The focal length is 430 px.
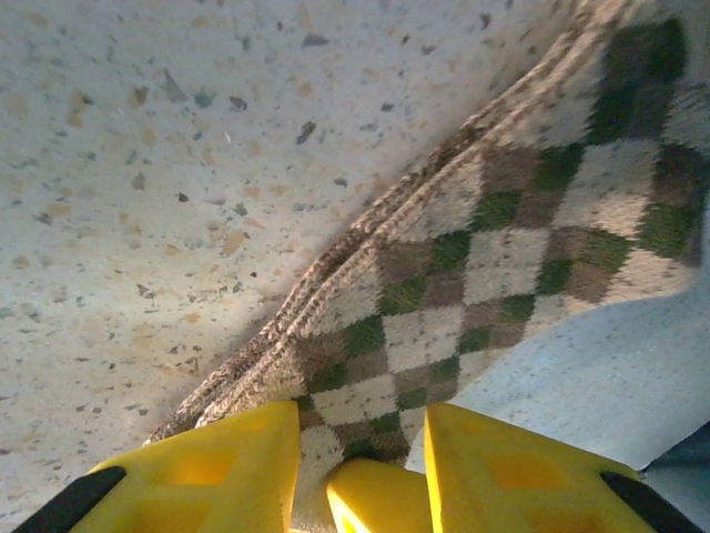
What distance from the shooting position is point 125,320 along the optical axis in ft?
0.270

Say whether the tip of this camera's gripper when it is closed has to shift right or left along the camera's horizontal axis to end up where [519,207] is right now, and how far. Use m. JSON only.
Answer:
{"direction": "right", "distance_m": 0.036}

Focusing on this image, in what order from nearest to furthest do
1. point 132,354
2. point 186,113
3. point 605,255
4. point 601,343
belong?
1. point 186,113
2. point 132,354
3. point 605,255
4. point 601,343

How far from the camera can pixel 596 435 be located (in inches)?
12.45

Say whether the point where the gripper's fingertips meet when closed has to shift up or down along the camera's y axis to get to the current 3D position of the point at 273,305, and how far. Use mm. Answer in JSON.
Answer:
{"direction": "up", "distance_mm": 25}

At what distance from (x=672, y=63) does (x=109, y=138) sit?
103mm

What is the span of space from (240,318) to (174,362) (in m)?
0.018

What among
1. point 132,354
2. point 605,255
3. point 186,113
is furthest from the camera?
point 605,255

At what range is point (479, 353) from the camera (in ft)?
0.427

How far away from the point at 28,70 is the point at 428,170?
6.4 centimetres

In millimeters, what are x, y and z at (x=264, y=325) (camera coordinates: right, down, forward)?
(-21, 14, 99)

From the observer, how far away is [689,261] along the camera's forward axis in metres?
0.112

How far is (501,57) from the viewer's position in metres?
0.078

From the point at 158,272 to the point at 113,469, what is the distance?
0.033 m

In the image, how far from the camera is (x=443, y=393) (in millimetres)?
135

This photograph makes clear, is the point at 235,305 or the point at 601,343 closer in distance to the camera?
the point at 235,305

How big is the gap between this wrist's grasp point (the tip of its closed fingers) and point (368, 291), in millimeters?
29

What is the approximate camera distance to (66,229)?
6.7 centimetres

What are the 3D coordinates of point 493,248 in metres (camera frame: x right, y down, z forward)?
(0.033, -0.004, 0.102)

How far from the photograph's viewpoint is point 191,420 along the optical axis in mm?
104

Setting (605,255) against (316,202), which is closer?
(316,202)

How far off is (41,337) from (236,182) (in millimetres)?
46

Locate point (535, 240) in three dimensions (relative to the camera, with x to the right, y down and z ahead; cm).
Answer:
(4.5, -0.6, 10.7)

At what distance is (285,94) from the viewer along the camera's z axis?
0.221 feet

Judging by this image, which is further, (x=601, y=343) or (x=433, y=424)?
(x=601, y=343)

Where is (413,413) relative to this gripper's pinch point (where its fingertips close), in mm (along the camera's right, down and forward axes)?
(17, 12, 43)

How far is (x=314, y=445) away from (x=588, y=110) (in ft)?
0.356
